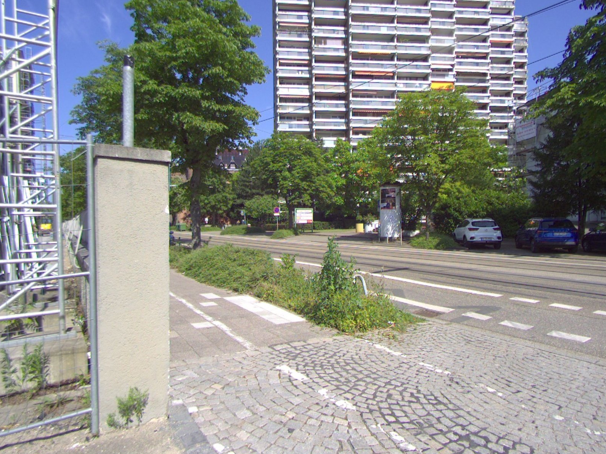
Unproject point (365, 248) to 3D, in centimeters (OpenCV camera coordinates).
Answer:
(325, 106, 1957)

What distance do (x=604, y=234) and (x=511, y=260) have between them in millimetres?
6213

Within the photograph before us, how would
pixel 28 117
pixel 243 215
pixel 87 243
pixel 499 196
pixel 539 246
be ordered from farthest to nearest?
pixel 243 215 > pixel 499 196 > pixel 539 246 > pixel 28 117 > pixel 87 243

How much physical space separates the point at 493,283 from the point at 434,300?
7.96ft

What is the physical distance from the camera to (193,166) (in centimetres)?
1437

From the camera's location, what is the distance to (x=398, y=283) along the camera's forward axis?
9.55 m

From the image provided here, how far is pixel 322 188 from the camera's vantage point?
130ft

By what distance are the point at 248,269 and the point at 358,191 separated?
4108 cm

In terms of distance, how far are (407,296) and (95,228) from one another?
6.89 m

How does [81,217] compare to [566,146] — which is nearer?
[81,217]

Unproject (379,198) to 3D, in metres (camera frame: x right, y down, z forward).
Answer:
(5.64, -2.04, 27.81)

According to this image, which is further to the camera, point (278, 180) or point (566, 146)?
point (278, 180)

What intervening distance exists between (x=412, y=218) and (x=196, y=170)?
23.0 metres

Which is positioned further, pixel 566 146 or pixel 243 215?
pixel 243 215

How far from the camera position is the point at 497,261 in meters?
13.1

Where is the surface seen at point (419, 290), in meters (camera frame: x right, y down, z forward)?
(2.69, 1.40, 8.70)

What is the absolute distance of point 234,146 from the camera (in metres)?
14.0

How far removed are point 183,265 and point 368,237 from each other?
21042mm

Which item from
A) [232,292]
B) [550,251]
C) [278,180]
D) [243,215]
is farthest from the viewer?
[243,215]

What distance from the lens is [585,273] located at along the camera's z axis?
10147 mm

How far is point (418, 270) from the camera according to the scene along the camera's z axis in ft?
36.7

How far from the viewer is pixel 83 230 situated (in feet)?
8.35

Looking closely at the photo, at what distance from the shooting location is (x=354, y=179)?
4856cm
